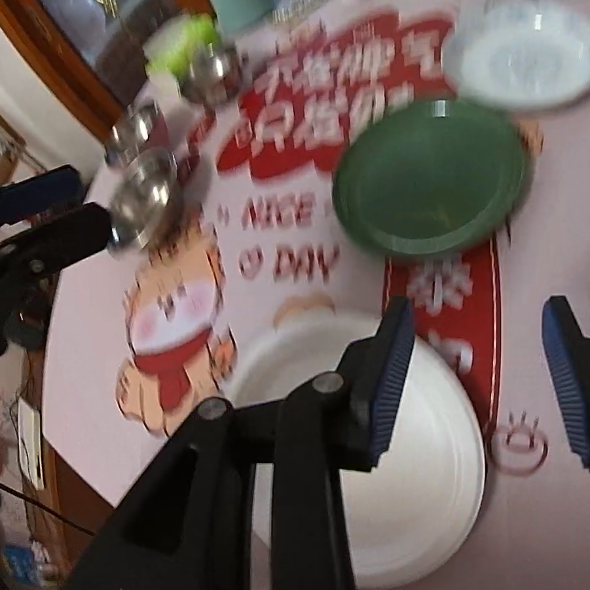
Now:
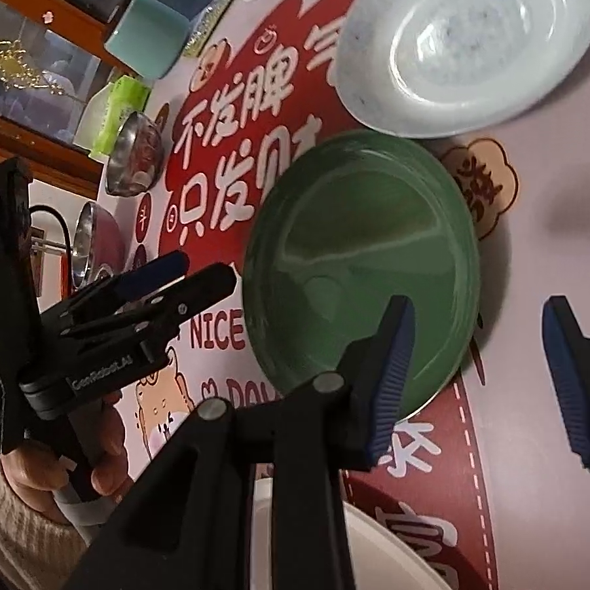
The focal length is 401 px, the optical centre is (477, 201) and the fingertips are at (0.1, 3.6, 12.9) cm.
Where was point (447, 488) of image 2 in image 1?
[472, 325]
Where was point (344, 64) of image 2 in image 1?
[447, 62]
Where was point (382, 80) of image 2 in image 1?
[470, 76]
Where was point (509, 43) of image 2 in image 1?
[545, 75]
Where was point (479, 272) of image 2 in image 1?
[520, 177]
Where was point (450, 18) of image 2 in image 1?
[514, 54]
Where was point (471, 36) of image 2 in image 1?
[525, 66]
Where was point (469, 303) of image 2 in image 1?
[508, 189]
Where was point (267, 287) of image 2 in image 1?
[353, 187]
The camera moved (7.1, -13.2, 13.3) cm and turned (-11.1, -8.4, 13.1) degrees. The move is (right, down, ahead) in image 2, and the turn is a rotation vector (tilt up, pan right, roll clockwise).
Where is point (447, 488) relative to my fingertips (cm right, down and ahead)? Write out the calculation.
In image 1: (472, 325)
Lens distortion: too large to triangulate
Estimated depth ≈ 17.9 cm
Right of the camera ≈ -1.7 cm
Down from the camera ≈ 15.7 cm
From the fingertips = (right, down, depth) − fingertips = (-1.7, 15.7, 17.9) − (0.1, 3.6, 12.9) = (-1.8, 12.1, 5.0) cm
If I closed now, would that point be between the fingertips? no
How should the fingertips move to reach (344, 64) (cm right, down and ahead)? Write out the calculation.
In image 1: (447, 62)
Lens distortion: large, but it mostly cancels out here
Corrected for the turn = (447, 62) rotated by (11.1, 8.4, -13.1) degrees = (463, -26)
Disparity in x = 463 − 344 = 119 px
Pixels from centre = 463 − 477 = -14 px
Depth = (focal length × move right − pixels from centre × move ahead) ÷ disparity = (401 × 7.1 − (-14) × 13.3) ÷ 119 = (2847.1 − (-186.2)) ÷ 119 = 3033.3 ÷ 119 = 25.5 cm
Right of the camera ≈ -9.2 cm
Down from the camera ≈ -9.5 cm
From the fingertips = (right, down, depth) − fingertips = (-9.2, -9.5, 25.5) − (0.1, 3.6, 12.9) = (-9.3, -13.1, 12.6) cm
If I closed now, would that point be between the fingertips? no
